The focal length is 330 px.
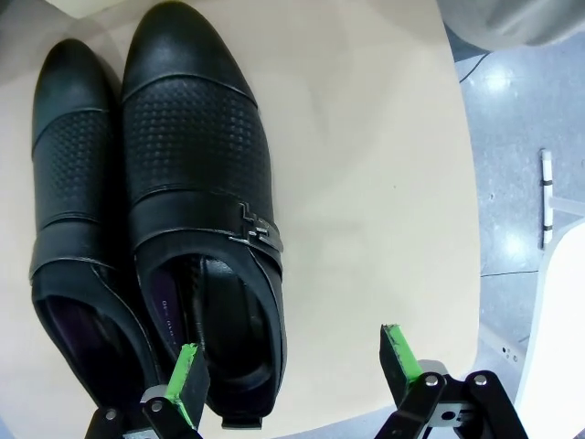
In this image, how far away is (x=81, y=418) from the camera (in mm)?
268

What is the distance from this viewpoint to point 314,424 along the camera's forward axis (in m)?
0.292

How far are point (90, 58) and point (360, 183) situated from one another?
216 mm

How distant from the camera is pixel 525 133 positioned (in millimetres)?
1194

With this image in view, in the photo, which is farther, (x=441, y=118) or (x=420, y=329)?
(x=420, y=329)

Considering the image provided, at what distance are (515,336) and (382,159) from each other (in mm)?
1705

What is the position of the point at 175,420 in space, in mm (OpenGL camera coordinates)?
(-36, -58, -85)

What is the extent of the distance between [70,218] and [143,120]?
0.220ft

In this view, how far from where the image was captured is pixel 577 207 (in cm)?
106.0

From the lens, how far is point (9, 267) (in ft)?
0.747

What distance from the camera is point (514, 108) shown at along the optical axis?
1165 mm

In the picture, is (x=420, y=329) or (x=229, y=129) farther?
(x=420, y=329)

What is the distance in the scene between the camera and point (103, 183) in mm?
167

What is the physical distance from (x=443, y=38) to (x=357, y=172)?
141 millimetres

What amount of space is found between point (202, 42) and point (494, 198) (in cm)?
140.2

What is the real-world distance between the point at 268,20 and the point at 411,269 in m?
0.227

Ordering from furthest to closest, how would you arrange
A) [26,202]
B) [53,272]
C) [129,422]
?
1. [26,202]
2. [53,272]
3. [129,422]

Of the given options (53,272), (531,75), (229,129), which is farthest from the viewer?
(531,75)

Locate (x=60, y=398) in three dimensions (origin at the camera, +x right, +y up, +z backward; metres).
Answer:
(-0.247, -0.182, -0.261)

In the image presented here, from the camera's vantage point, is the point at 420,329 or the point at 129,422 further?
the point at 420,329

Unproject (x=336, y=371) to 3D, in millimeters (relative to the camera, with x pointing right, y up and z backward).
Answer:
(40, -129, -280)

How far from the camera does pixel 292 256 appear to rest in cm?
25.2

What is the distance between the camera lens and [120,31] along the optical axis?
19.9cm
